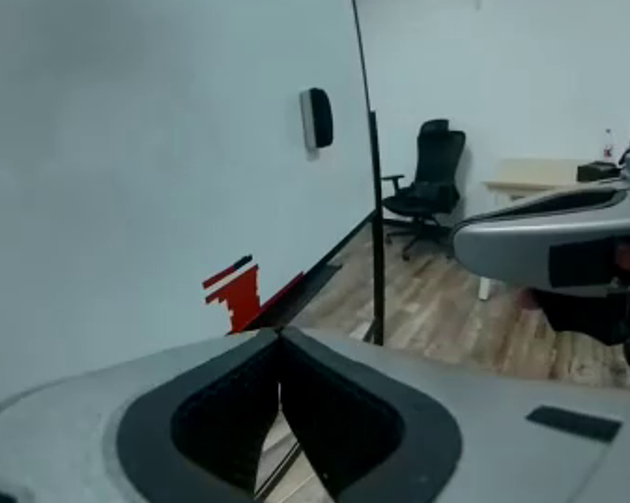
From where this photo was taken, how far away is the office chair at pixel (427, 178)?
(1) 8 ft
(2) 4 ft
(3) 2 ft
1
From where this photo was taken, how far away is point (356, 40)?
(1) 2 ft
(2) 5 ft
1
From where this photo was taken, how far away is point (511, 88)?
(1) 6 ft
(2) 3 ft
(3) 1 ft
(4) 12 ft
1
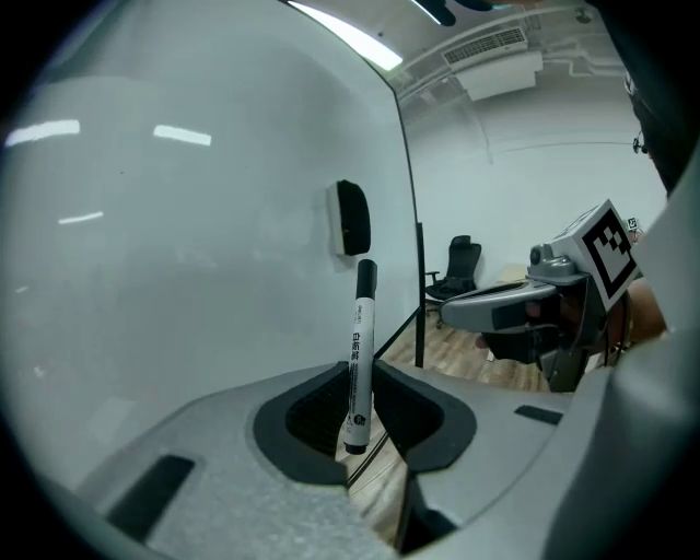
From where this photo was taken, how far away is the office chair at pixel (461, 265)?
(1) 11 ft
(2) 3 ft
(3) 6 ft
3
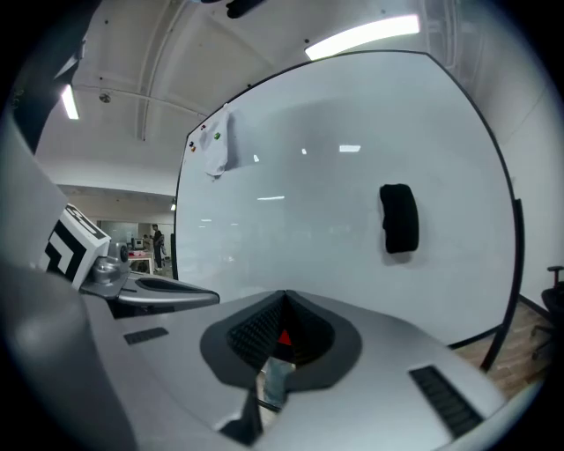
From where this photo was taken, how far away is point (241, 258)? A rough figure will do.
1 ft
